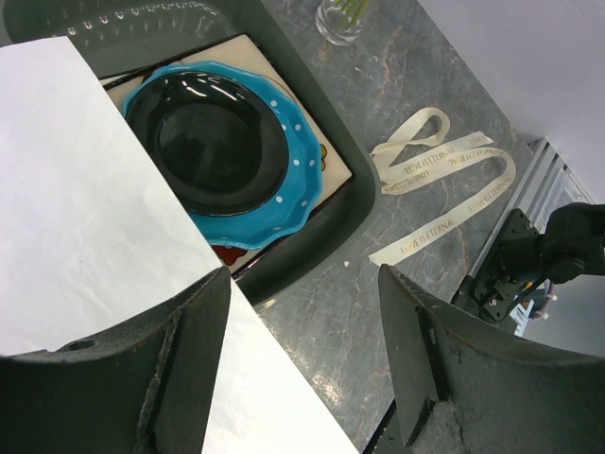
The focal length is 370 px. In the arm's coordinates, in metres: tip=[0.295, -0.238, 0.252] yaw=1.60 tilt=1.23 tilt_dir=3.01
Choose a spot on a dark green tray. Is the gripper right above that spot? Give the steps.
Dark green tray: pixel (123, 37)
Going straight down, the gripper lands at: (202, 317)
Gap right in the image ≈ -0.112 m
Gap up in the image ≈ 0.285 m
Image right, in the arm's axes = (cos(yaw), sin(yaw)) = (cos(1.60), sin(1.60)) = (-0.029, 1.000)
Image up, in the arm's axes = (-sin(yaw), cos(yaw)) = (-1.000, -0.029)
Move = gap right × image right + gap up × image up = -0.112 × (-0.029, 1.000) + 0.285 × (-1.000, -0.029) = (-0.282, -0.120) m
New position = tip + move = (0.295, -0.238) + (-0.282, -0.120) = (0.013, -0.358) m
Distance to move = √((-0.282)² + (-0.120)²) = 0.306 m
Lined up (within 0.02 m)? 0.306 ≥ 0.02, so no
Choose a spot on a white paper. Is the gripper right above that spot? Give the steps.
White paper: pixel (99, 243)
Going straight down, the gripper lands at: (202, 317)
Gap right in the image ≈ -0.093 m
Gap up in the image ≈ 0.048 m
Image right, in the arm's axes = (cos(yaw), sin(yaw)) = (cos(1.60), sin(1.60)) = (-0.029, 1.000)
Image up, in the arm's axes = (-sin(yaw), cos(yaw)) = (-1.000, -0.029)
Move = gap right × image right + gap up × image up = -0.093 × (-0.029, 1.000) + 0.048 × (-1.000, -0.029) = (-0.045, -0.094) m
New position = tip + move = (0.295, -0.238) + (-0.045, -0.094) = (0.250, -0.332) m
Distance to move = √((-0.045)² + (-0.094)²) = 0.104 m
Lined up (within 0.02 m)? 0.104 ≥ 0.02, so no
